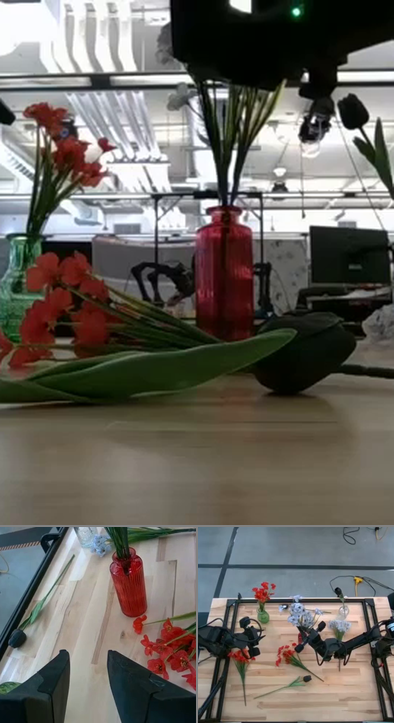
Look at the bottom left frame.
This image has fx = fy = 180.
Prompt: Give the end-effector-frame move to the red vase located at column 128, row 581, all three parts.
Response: right by 7.7 cm, up by 2.7 cm, forward by 18.9 cm

